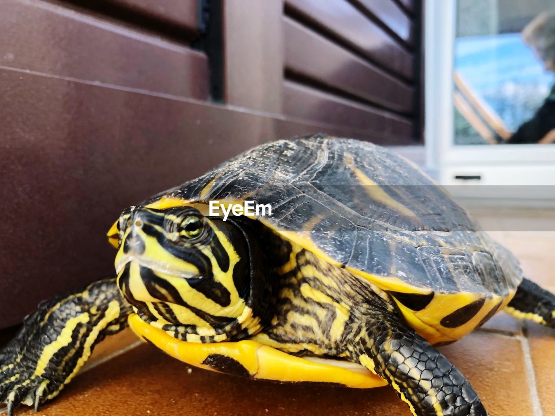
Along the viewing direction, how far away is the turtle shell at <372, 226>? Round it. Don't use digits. Twenty-four centimetres
